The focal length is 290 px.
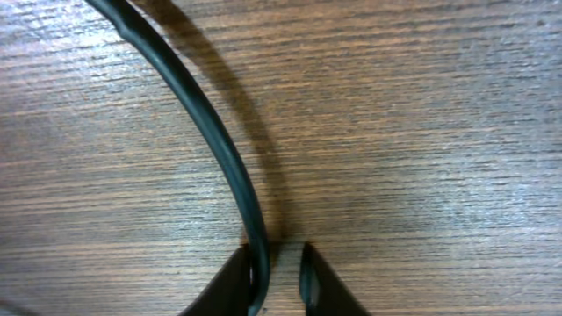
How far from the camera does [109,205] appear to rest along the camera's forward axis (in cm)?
9.1

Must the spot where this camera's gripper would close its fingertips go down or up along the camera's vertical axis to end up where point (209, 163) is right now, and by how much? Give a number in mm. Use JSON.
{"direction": "up", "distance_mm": 33}

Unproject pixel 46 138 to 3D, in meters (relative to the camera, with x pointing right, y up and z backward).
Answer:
(-0.068, 0.006, -0.082)

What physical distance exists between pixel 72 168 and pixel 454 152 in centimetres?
11.1

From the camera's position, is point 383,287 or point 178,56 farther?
point 383,287

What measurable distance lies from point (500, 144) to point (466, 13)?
0.035 m

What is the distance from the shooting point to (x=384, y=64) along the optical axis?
68 mm

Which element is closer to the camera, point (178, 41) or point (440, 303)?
point (178, 41)

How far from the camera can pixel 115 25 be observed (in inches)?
2.46

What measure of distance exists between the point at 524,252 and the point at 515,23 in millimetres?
70

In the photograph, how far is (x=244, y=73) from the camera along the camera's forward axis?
0.070 m

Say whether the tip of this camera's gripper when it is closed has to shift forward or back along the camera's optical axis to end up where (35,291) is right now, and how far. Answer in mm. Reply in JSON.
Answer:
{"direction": "forward", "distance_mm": 18}

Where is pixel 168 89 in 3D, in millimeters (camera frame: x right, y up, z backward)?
(-28, 17, -74)

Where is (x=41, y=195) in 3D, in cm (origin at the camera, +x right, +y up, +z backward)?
(-7.7, -1.2, -9.1)

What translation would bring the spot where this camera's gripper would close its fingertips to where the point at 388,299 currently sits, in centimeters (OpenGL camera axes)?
(4.0, -1.6, -0.7)

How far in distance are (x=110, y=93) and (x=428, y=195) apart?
0.303 ft

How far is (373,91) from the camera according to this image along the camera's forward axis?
0.230ft

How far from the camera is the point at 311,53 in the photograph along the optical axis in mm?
67

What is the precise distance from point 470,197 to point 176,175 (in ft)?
0.282

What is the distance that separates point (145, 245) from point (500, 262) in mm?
118

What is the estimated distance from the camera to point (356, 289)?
0.329ft

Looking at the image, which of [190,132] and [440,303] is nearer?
[190,132]

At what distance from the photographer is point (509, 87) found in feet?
0.221

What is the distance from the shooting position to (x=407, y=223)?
87mm

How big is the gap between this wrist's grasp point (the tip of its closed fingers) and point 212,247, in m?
0.023
